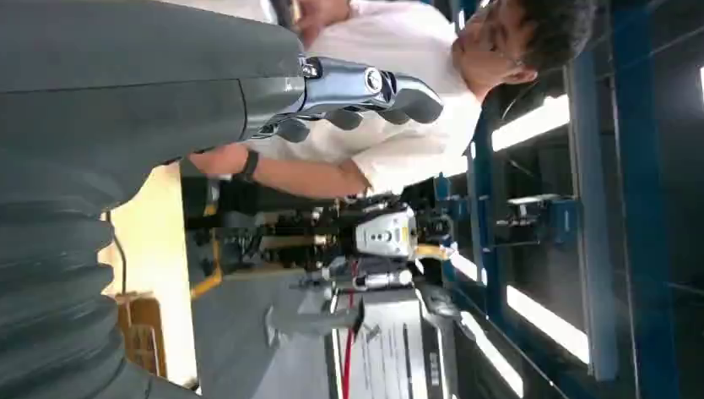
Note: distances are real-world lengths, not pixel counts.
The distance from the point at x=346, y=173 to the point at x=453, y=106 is 10 in.
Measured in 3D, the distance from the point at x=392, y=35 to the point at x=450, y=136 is 9 in.
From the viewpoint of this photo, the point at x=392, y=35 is 28 in away.
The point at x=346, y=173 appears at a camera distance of 28 in.
